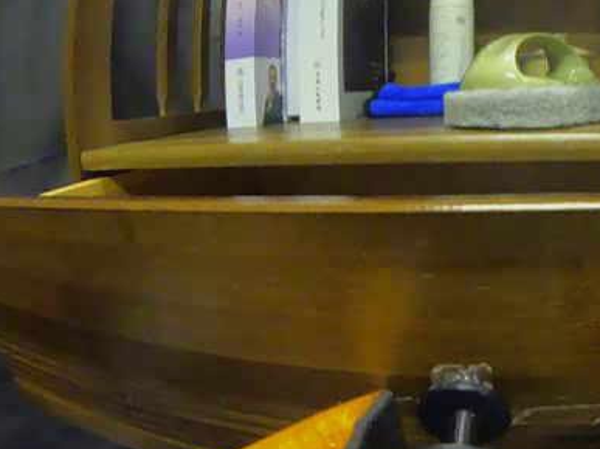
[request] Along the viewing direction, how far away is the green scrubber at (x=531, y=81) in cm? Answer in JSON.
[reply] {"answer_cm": 22.9}
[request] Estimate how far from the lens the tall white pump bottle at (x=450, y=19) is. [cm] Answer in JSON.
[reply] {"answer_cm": 42.6}
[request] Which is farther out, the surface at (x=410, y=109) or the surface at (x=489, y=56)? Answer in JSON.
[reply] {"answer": "surface at (x=410, y=109)"}
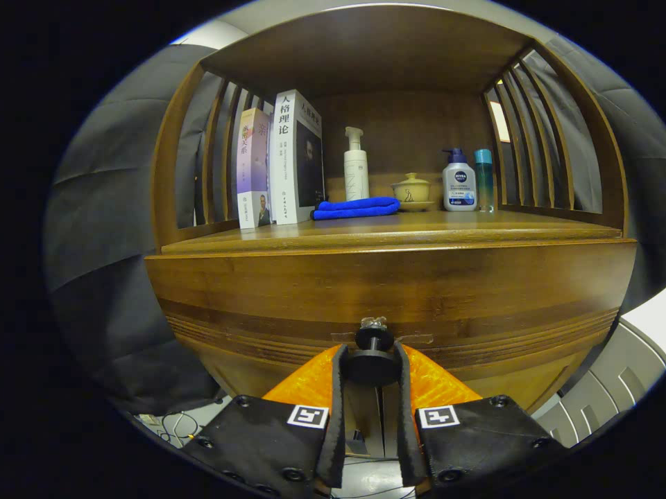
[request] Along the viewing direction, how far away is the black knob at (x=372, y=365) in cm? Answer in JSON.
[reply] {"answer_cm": 12.0}
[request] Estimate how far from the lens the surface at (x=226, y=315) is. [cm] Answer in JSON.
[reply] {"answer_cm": 20.7}
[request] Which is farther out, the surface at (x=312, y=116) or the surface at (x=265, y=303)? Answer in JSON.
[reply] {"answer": "surface at (x=312, y=116)"}
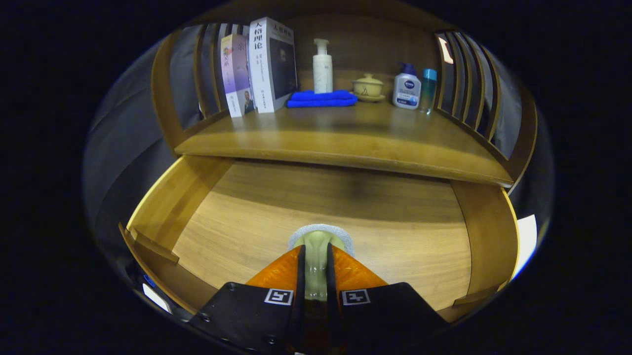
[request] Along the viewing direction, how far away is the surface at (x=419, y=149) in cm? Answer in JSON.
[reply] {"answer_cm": 16.5}
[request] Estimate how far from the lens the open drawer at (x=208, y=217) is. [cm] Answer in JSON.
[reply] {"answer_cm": 23.0}
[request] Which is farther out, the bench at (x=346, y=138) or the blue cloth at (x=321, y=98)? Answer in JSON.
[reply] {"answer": "blue cloth"}
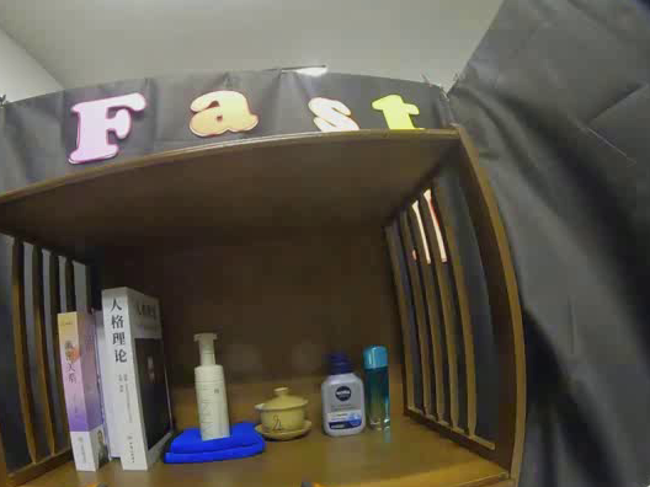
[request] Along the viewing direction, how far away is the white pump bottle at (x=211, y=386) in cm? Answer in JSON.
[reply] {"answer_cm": 51.8}
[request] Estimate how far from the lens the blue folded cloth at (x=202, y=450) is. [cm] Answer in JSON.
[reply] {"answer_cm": 42.7}
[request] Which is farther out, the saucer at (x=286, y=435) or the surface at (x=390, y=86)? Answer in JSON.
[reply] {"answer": "surface at (x=390, y=86)"}
